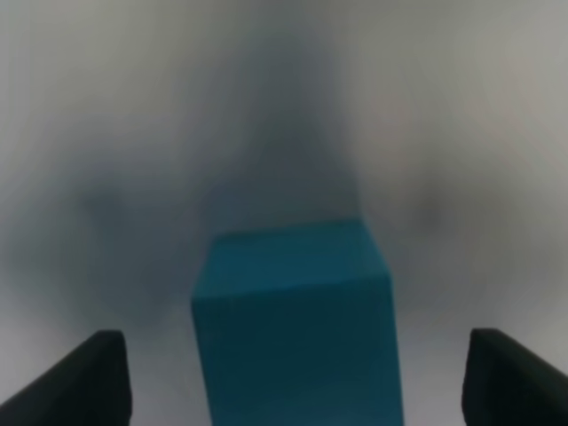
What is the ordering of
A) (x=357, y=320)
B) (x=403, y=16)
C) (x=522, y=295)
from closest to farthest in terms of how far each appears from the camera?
1. (x=357, y=320)
2. (x=403, y=16)
3. (x=522, y=295)

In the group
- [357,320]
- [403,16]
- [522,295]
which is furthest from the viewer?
[522,295]

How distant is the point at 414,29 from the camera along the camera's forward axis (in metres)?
0.14

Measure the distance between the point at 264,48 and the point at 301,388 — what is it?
87mm

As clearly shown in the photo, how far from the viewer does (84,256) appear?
161 mm

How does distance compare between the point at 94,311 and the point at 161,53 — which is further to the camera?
the point at 94,311

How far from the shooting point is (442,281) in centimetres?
16.1

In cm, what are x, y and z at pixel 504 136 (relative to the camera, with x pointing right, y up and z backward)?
(6.1, 2.0, -15.0)

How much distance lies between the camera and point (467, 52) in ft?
0.47

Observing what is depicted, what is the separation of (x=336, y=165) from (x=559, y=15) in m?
0.07

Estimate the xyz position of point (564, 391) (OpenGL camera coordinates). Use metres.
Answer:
(0.049, -0.032, -0.096)

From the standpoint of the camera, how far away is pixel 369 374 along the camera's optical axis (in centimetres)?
12.2

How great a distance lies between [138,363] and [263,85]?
0.09 meters

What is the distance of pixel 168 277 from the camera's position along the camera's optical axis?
6.38 inches

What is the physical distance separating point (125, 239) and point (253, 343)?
6.0cm

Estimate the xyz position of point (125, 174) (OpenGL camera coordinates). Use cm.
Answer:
(-4.5, 1.0, -15.4)

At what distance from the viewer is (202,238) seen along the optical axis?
0.16 m

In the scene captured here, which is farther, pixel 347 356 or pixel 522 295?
pixel 522 295

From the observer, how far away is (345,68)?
0.14 meters

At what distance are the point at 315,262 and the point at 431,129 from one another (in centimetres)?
5.2

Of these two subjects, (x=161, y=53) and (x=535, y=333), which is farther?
(x=535, y=333)

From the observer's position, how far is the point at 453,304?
0.535ft

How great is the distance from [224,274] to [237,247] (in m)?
0.02
